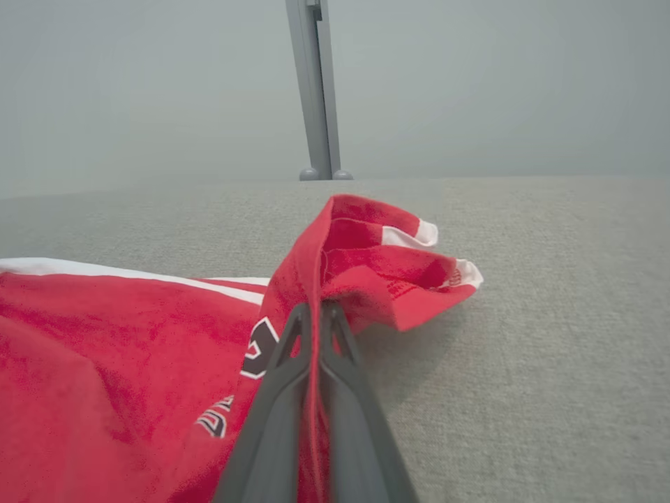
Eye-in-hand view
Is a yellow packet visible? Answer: no
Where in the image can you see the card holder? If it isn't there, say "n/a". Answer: n/a
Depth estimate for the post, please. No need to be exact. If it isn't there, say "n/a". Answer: 23 inches
